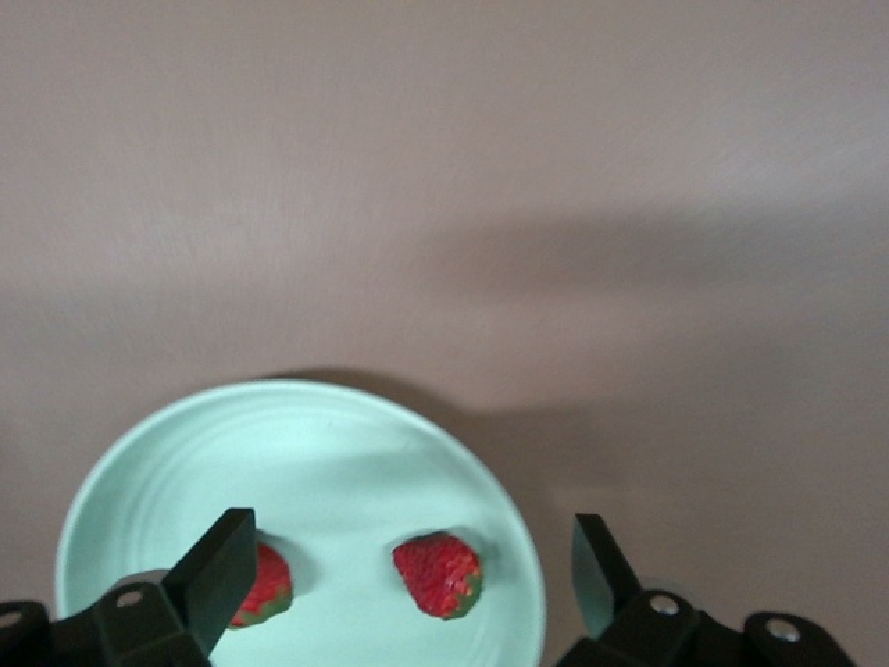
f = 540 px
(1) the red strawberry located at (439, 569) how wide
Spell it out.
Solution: Three centimetres
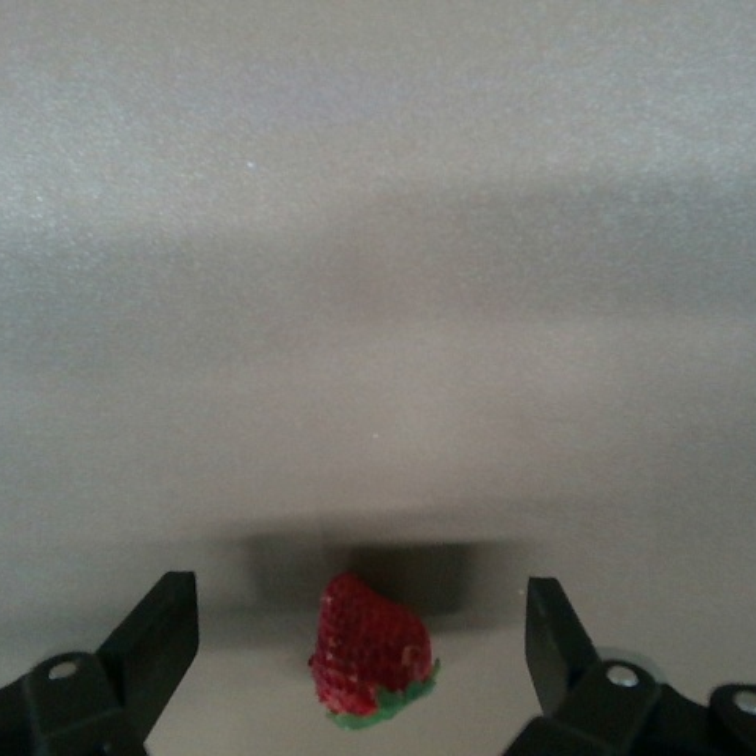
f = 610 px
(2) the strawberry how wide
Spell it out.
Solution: Three centimetres
